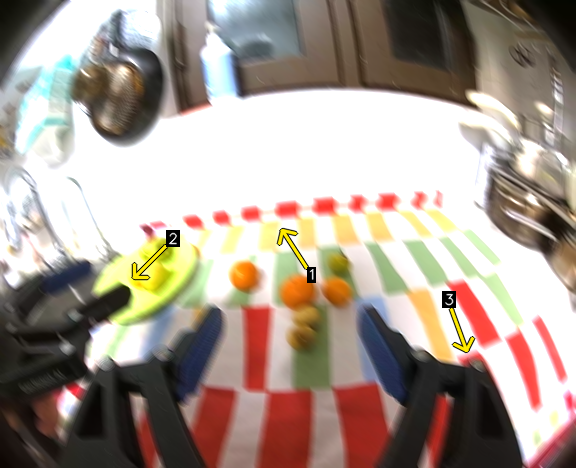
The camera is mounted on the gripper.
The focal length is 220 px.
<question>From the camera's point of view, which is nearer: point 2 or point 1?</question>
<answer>Point 2.</answer>
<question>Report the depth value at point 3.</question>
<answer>Roughly 0.169 m.</answer>
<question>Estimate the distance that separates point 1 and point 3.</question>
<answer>Roughly 0.358 m.</answer>
